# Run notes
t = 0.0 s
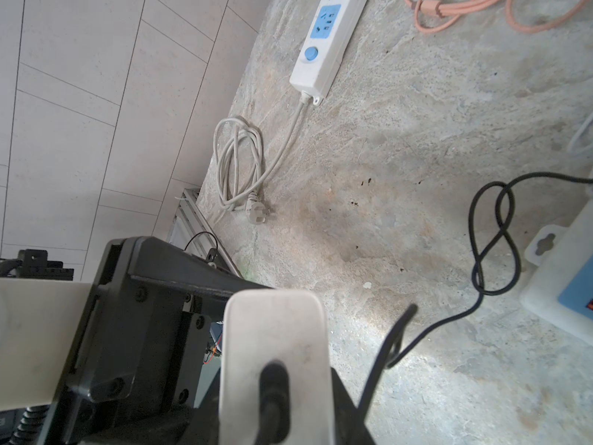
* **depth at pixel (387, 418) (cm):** 22.7
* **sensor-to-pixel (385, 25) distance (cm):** 29.6
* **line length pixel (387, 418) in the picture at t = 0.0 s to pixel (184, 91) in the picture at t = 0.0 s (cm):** 59.0
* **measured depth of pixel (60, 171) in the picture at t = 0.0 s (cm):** 44.3
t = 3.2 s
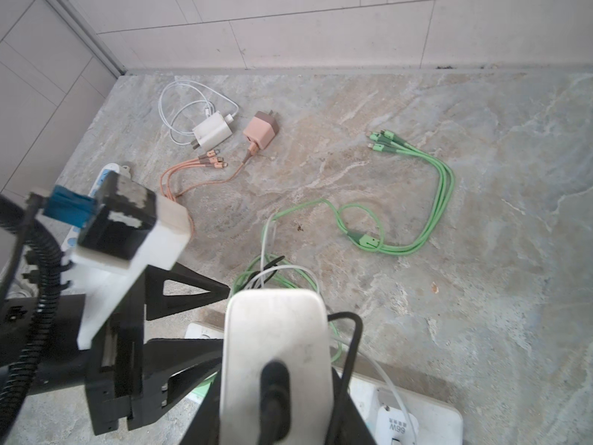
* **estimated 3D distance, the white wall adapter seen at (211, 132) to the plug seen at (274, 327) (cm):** 43.0
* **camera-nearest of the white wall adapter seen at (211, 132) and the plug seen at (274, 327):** plug
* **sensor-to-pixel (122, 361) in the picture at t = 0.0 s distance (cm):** 10.6
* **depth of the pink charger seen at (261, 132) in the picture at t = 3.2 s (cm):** 41.0
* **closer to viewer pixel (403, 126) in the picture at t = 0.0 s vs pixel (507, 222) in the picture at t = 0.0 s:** pixel (507, 222) in the picture at t = 0.0 s
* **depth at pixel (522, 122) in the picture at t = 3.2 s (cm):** 34.6
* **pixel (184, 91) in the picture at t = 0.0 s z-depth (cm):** 50.7
